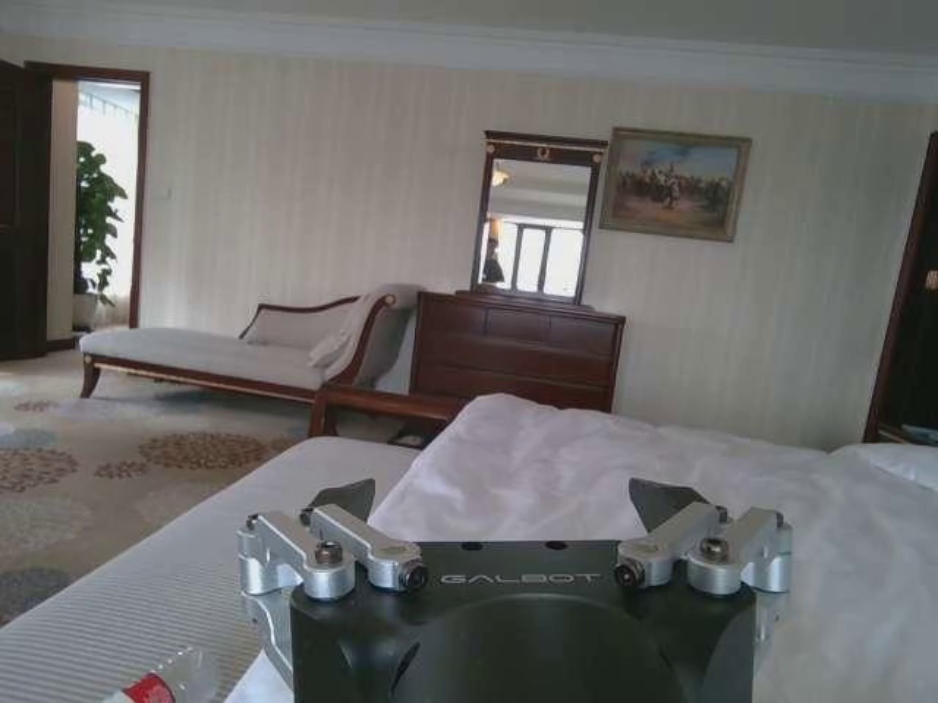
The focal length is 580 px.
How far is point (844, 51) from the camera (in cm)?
324.6
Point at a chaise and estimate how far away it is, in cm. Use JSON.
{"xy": [290, 350], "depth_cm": 365.7}
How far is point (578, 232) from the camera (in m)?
3.56
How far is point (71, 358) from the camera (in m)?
4.31
